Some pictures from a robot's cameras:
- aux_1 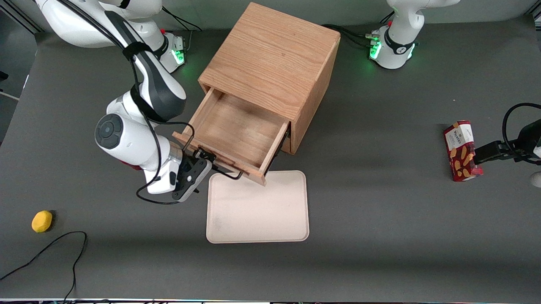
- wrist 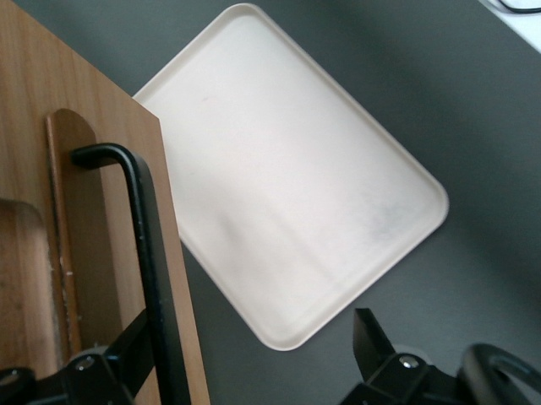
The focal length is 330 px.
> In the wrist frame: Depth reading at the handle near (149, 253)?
13.0 cm.
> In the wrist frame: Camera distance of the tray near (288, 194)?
39.7 cm.
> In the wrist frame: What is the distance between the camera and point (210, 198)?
41.3 cm.
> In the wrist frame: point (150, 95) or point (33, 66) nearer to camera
Point (33, 66).
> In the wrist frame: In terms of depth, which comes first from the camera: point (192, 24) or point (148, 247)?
Point (148, 247).
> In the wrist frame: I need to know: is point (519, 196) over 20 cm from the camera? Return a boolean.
True
